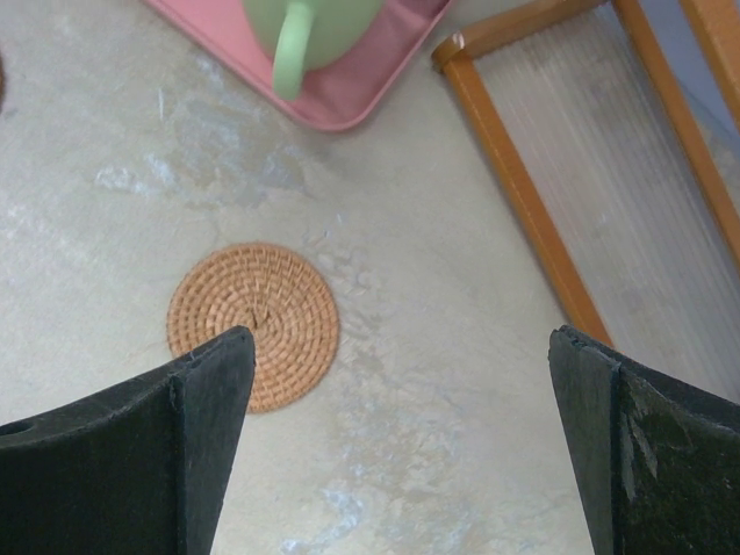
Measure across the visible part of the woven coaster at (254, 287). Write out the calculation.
Actual span ≈ 9.8 cm
Opposite edges: (191, 270), (324, 372)
Span in the image = √((324 - 191)² + (372 - 270)²) = 168 px
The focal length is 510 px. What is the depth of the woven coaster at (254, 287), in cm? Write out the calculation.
Distance from the camera = focal length · actual span / span in the image = 510 · 9.8 / 168 = 29.8 cm
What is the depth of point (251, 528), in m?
0.29
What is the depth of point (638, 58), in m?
0.41
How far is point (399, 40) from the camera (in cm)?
34.4
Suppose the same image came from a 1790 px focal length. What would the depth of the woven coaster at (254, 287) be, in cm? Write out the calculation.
Distance from the camera = focal length · actual span / span in the image = 1790 · 9.8 / 168 = 104.4 cm
